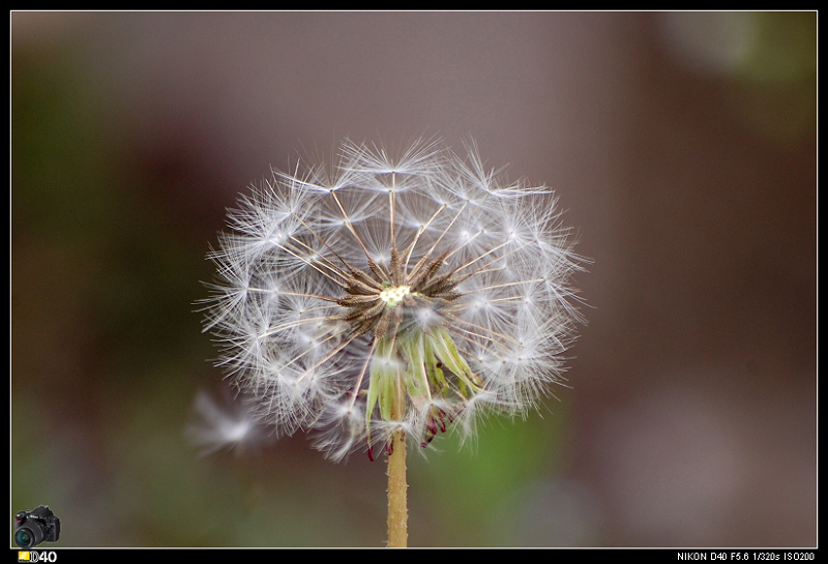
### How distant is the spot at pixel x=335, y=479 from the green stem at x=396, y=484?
34 mm.

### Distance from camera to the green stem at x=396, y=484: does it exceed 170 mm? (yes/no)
No.

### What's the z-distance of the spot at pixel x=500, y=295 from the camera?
83 mm.

